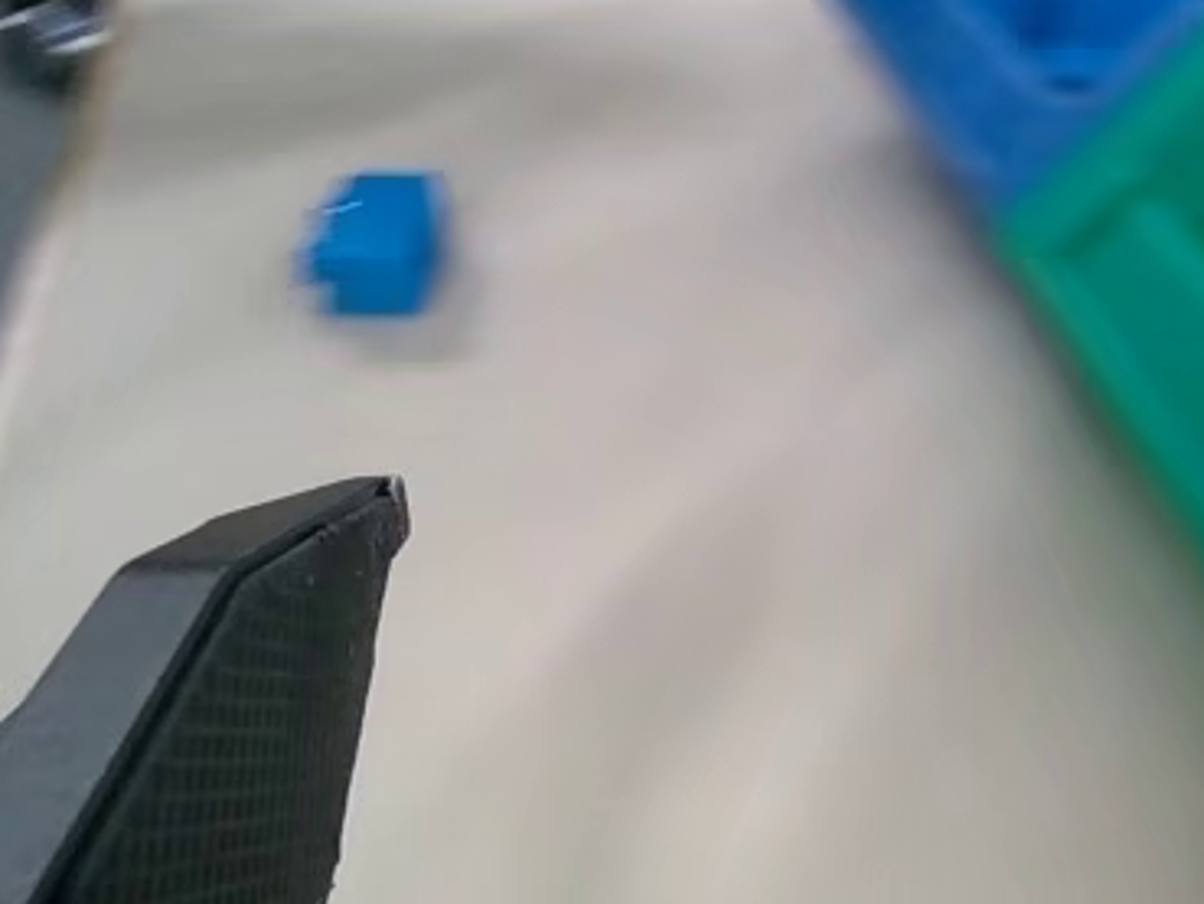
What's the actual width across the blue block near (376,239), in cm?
2.7 cm
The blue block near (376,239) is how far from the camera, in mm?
256 mm
